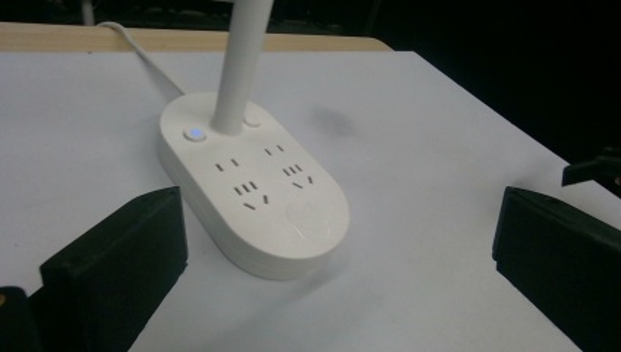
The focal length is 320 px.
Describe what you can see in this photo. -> A white device with rounded ends, power sockets on top and an upright white post stands on a pale tabletop, with a cable running behind it. The dark fingers of a gripper come in from the left and right edges. The background beyond the table is mostly black, with a strip of light wood at the back.
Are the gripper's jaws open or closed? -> The gripper is open, with a wide gap between its two dark jaws.
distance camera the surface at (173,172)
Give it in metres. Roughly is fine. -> Roughly 0.23m.
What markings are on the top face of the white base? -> Dark socket slots
